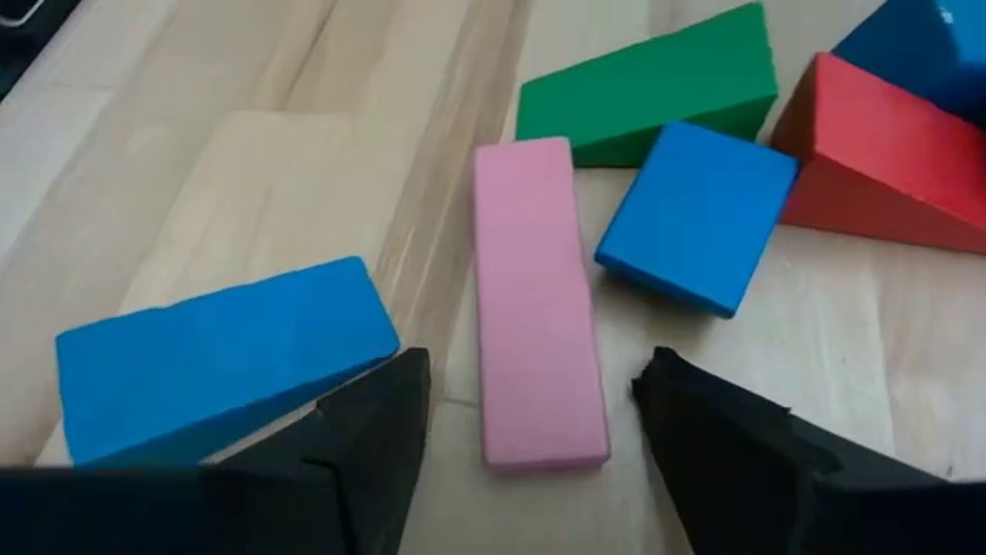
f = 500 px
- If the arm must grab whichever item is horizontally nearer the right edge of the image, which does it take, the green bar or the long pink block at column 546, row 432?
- The green bar
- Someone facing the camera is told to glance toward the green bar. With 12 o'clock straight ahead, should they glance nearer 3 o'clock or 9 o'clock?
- 9 o'clock
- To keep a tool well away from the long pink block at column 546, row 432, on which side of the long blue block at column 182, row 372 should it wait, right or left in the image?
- Left
